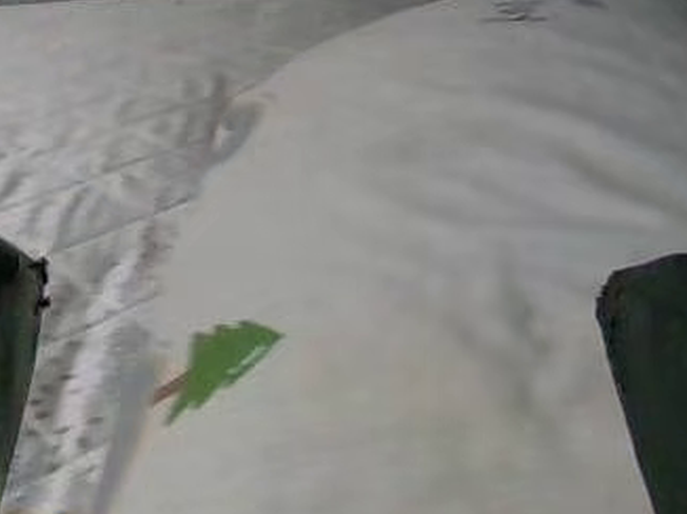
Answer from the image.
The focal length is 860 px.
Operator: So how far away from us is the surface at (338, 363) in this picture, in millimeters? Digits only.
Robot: 254
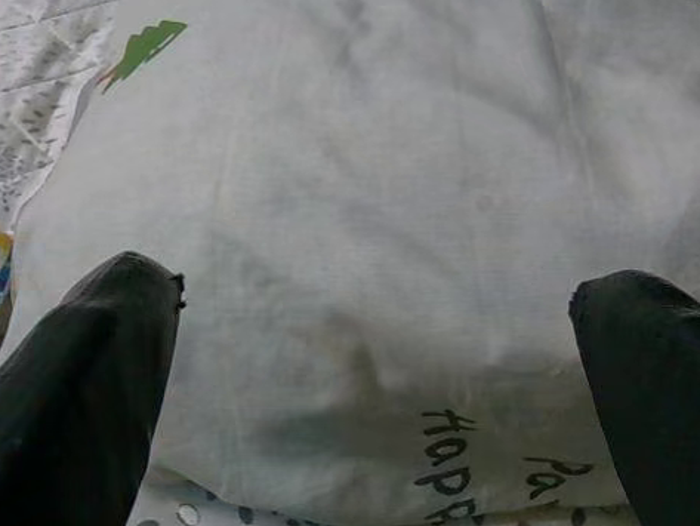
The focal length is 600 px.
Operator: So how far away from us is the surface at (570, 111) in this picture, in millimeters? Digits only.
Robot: 189
